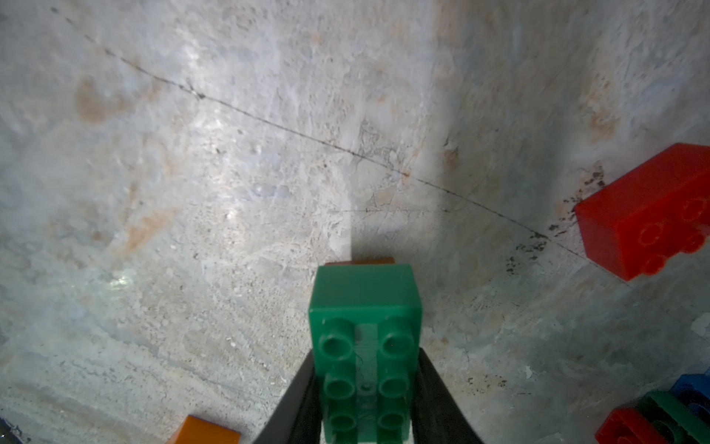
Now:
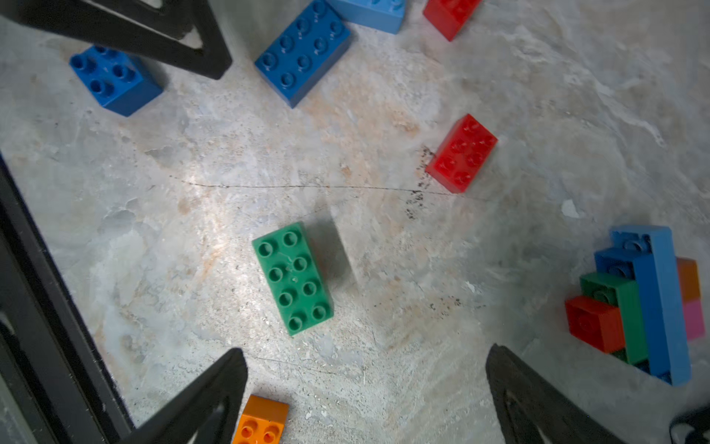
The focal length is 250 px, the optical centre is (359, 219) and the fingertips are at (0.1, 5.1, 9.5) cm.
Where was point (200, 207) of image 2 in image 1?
[131, 118]
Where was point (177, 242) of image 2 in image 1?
[72, 174]
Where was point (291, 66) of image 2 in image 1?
out of view
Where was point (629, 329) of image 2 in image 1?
out of view
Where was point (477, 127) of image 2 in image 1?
out of view
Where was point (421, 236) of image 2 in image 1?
[507, 299]
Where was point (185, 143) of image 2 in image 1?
out of view
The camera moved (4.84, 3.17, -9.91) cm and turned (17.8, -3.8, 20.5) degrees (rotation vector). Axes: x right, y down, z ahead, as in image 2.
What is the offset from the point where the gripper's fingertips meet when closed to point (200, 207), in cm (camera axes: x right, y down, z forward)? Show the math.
Match in image 1: (131, 118)
Lens distortion: small
With the camera's turn undone = (131, 118) rotated by (-17.8, 3.8, -20.5) degrees = (159, 277)
Parallax in y = 277 - 207 = 70 px
Pixels from centre = 277 - 219 = 58 px
Depth = (focal length × move down - pixels from centre × move ahead) / parallax = (250 × 3.17 - 58 × (-9.91)) / 70 = (792.5 - (-574.78)) / 70 = 1367.28 / 70 = 19.5 cm
Right of the camera = (x - centre x) × depth / focal length = (200 - 359) × 19.5 / 250 = -12.4 cm
Down from the camera = (y - centre y) × depth / focal length = (207 - 219) × 19.5 / 250 = -0.9 cm
Offset = (right, down, depth) - fingertips = (-12.4, -0.9, 19.5) - (0.1, 5.1, 9.5) = (-12.5, -6.0, 10.0) cm
Between the fingers? no
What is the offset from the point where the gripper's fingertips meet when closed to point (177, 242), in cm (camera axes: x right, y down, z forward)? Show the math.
Match in image 1: (72, 174)
Lens distortion: small
With the camera's turn undone = (72, 174) rotated by (-17.8, 3.8, -20.5) degrees = (109, 350)
Parallax in y = 350 - 242 = 108 px
Pixels from centre = 350 - 219 = 131 px
Depth = (focal length × move down - pixels from centre × move ahead) / parallax = (250 × 3.17 - 131 × (-9.91)) / 108 = (792.5 - (-1298.21)) / 108 = 2090.71 / 108 = 19.4 cm
Right of the camera ≈ -14.2 cm
Down from the camera ≈ 1.6 cm
Offset = (right, down, depth) - fingertips = (-14.2, 1.6, 19.4) - (0.1, 5.1, 9.5) = (-14.3, -3.5, 9.9) cm
Between the fingers? no
